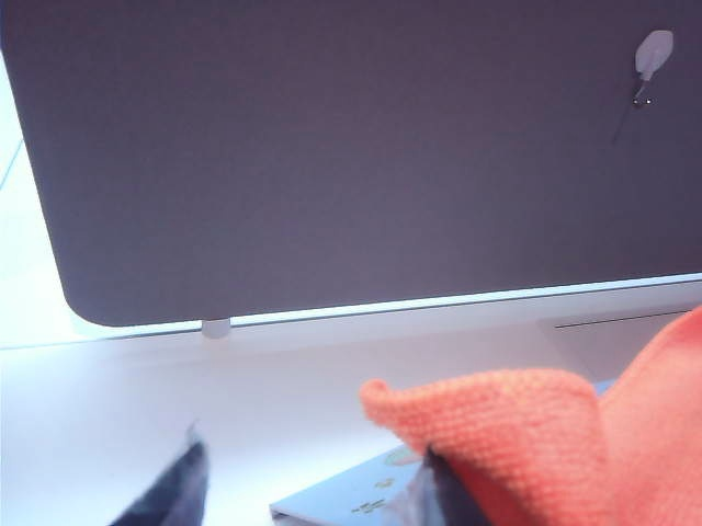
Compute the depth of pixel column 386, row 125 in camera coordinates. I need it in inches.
Around 13.3 inches

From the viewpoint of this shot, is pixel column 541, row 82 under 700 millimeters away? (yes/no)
Yes

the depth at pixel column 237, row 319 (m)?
Around 0.430 meters

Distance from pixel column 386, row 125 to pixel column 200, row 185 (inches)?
Around 5.1 inches

